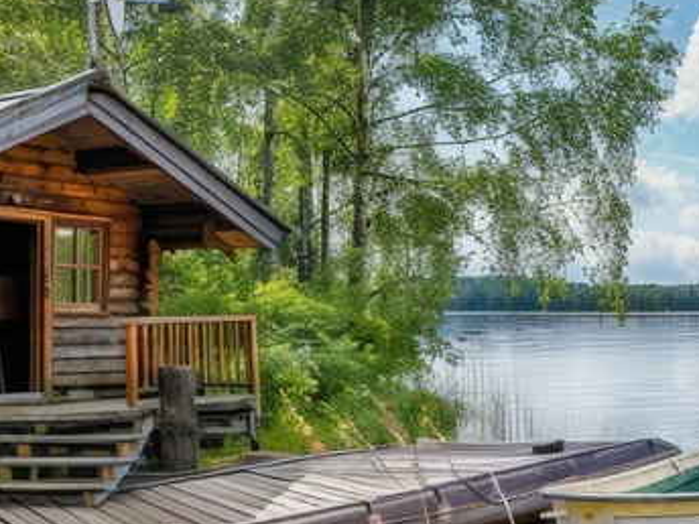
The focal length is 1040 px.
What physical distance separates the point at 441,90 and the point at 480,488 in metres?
9.74

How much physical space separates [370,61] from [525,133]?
3.00m

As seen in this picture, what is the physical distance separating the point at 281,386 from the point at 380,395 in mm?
2665

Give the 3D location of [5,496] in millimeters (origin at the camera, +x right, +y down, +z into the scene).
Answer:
(-2923, 2038, 9264)

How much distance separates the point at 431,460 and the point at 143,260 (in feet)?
14.2

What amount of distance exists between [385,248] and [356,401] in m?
3.94

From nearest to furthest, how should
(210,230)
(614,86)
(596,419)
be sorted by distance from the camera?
1. (210,230)
2. (614,86)
3. (596,419)

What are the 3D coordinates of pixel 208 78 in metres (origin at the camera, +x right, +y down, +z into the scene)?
(-2.37, -3.14, 19.16)

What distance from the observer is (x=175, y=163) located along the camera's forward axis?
11.4m

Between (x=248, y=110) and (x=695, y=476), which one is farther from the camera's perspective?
(x=248, y=110)

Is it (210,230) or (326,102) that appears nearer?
(210,230)

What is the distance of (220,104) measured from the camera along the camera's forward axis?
21.1 metres

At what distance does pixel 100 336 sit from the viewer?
39.1 feet

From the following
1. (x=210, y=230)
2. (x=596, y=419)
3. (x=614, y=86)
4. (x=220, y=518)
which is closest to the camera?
(x=220, y=518)

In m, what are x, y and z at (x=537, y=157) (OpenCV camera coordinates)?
(3.19, -1.75, 17.56)

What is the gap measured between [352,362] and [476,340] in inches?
1569

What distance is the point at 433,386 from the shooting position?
739 inches

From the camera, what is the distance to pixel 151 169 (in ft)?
38.0

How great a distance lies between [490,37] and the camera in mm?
18006

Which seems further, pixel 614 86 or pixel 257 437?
pixel 614 86

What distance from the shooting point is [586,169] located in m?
17.5

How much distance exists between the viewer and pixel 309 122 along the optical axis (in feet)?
67.6

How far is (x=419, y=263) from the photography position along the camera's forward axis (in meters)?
18.2
